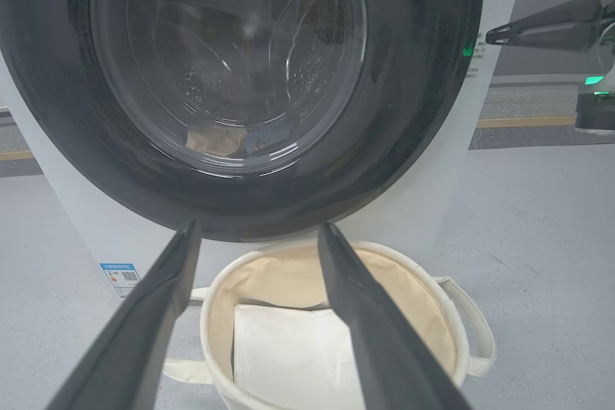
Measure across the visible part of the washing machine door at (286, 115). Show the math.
True span ~ 45.0 cm
Opposite edges: (33, 115), (446, 115)
Apparent span = 446 - 33 = 413 px
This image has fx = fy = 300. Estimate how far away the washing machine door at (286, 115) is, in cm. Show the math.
Distance = focal length * true span / apparent span = 300 * 45.0 / 413 = 32.7 cm
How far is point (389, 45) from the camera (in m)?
0.291
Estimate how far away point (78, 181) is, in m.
0.440
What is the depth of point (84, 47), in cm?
33.2
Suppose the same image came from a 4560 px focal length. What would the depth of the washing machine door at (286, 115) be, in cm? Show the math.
Distance = focal length * true span / apparent span = 4560 * 45.0 / 413 = 496.9 cm
